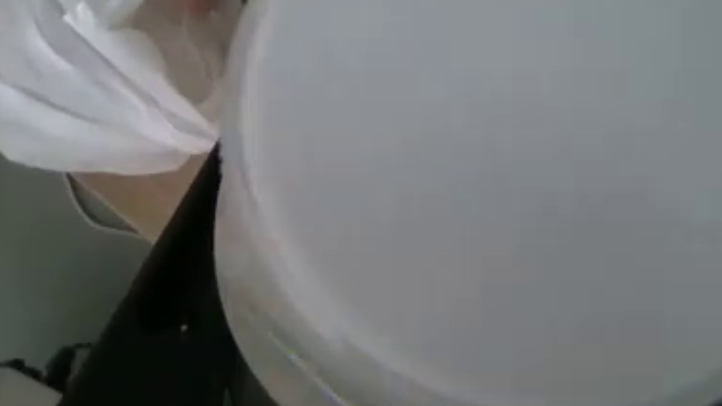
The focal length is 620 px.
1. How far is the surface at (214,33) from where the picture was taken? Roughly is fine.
About 40 centimeters
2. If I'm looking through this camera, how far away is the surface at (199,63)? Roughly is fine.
About 39 centimeters
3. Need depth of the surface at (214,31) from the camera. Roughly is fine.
About 40 centimeters
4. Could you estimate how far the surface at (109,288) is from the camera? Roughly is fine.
About 113 centimeters
